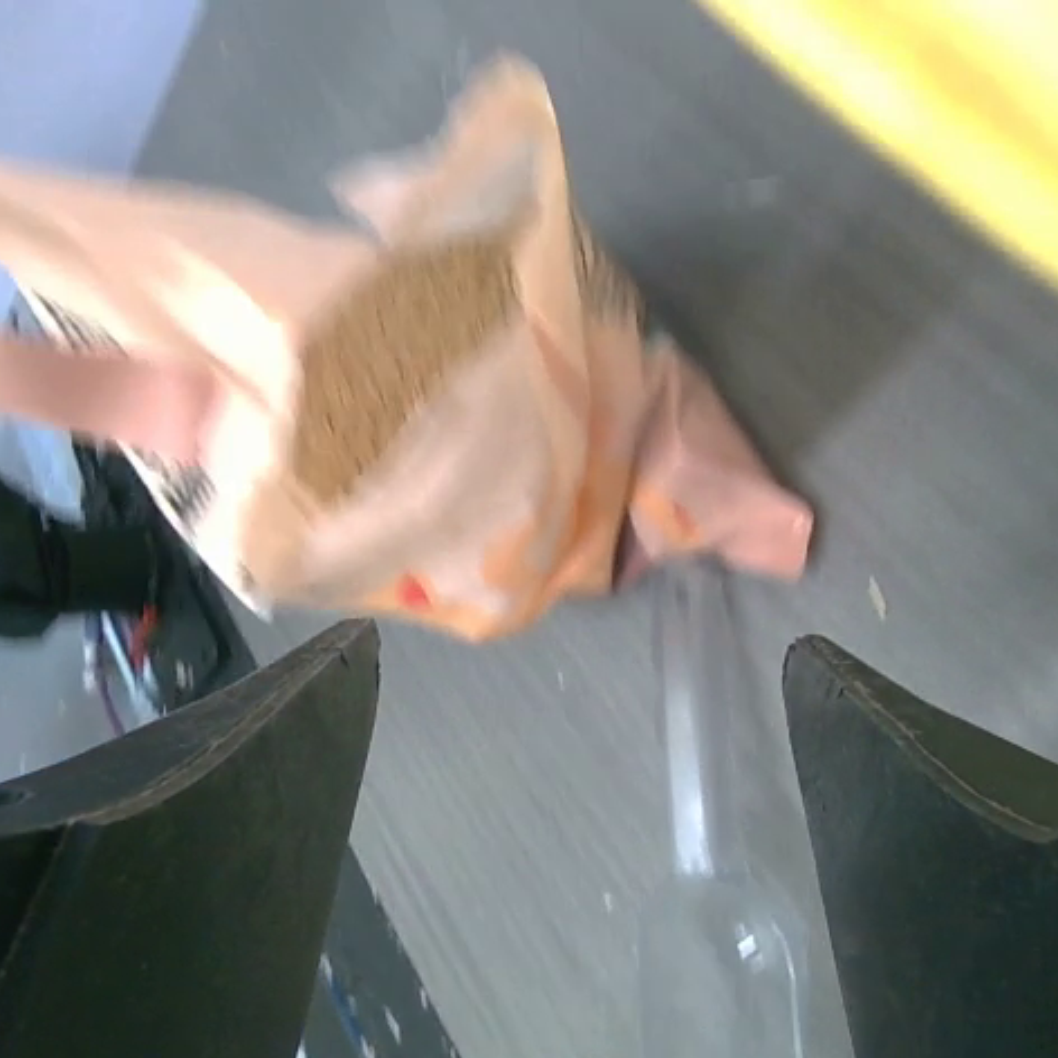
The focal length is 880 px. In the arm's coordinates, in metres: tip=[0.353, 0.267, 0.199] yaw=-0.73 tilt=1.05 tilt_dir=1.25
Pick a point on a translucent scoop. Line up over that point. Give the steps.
Translucent scoop: at (718, 947)
Spot straight below the gripper: (897, 613)
Gap right in the picture ≈ -0.071 m
Gap up in the picture ≈ -0.132 m
Picture right, in the arm's axes = (cos(yaw), sin(yaw)) = (cos(-0.73), sin(-0.73)) = (0.745, -0.667)
Picture up, in the arm's axes = (-sin(yaw), cos(yaw)) = (0.667, 0.745)
Move = gap right · picture right + gap up · picture up = -0.071 · (0.745, -0.667) + (-0.132) · (0.667, 0.745) = (-0.141, -0.051) m
Goal = tip + move = (0.353, 0.267) + (-0.141, -0.051) = (0.212, 0.216) m
Distance to move = √((-0.141)² + (-0.051)²) = 0.150 m
Lined up already (within 0.02 m)? 0.150 ≥ 0.02, so no
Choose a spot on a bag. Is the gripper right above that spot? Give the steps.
Bag: at (409, 409)
Spot straight below the gripper: (897, 613)
Gap right in the picture ≈ -0.067 m
Gap up in the picture ≈ 0.050 m
Picture right, in the arm's axes = (cos(yaw), sin(yaw)) = (cos(-0.73), sin(-0.73)) = (0.745, -0.667)
Picture up, in the arm's axes = (-sin(yaw), cos(yaw)) = (0.667, 0.745)
Move = gap right · picture right + gap up · picture up = -0.067 · (0.745, -0.667) + 0.050 · (0.667, 0.745) = (-0.017, 0.082) m
Goal = tip + move = (0.353, 0.267) + (-0.017, 0.082) = (0.336, 0.349) m
Distance to move = √((-0.017)² + 0.082²) = 0.084 m
Lined up (within 0.02 m)? 0.084 ≥ 0.02, so no
